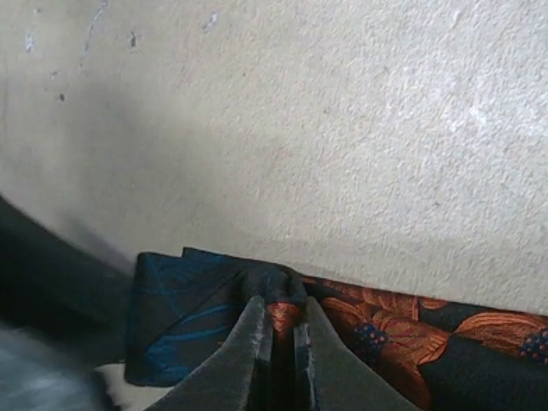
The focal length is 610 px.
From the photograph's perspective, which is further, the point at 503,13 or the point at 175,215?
the point at 175,215

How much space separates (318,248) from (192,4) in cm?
8.1

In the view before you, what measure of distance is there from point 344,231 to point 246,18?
6.3 cm

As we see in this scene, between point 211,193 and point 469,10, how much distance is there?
3.43 inches

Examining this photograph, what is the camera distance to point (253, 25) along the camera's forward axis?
0.16 m

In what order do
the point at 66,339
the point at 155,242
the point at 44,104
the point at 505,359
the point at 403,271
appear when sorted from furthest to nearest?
1. the point at 44,104
2. the point at 155,242
3. the point at 66,339
4. the point at 403,271
5. the point at 505,359

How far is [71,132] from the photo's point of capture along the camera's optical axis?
22.9 centimetres

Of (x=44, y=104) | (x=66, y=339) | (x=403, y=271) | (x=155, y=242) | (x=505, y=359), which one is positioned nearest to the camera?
(x=505, y=359)

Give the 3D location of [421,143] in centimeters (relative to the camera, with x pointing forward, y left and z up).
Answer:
(13.0, -3.2, 1.3)

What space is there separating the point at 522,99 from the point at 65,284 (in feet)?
0.41

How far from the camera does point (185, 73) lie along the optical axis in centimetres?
18.3

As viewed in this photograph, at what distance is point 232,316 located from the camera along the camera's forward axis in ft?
0.51

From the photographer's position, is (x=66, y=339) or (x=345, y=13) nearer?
(x=345, y=13)

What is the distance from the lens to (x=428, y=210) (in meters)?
0.13

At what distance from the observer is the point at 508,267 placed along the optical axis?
0.12 metres

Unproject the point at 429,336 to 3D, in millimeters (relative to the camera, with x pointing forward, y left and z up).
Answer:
(122, -32, -27)

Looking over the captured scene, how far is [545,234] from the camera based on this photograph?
11.3 centimetres

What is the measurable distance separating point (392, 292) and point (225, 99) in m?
0.07

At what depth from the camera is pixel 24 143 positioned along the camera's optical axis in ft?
0.84

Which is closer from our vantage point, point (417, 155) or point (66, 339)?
point (417, 155)

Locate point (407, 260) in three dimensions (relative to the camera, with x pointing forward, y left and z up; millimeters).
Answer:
(134, -30, -12)

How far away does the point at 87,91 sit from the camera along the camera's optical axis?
0.724 feet

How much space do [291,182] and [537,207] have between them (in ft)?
0.20
